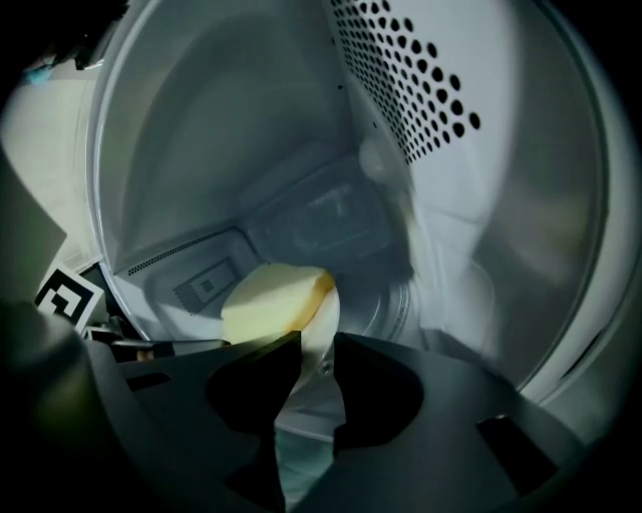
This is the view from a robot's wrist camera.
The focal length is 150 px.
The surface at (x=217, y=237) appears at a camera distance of 273 millimeters.
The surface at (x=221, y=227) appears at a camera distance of 272 millimeters.
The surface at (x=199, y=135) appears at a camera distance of 81 millimeters.
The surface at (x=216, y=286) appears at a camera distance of 257 millimeters.
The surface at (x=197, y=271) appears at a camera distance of 231 millimeters.
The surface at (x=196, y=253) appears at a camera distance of 232 millimeters.
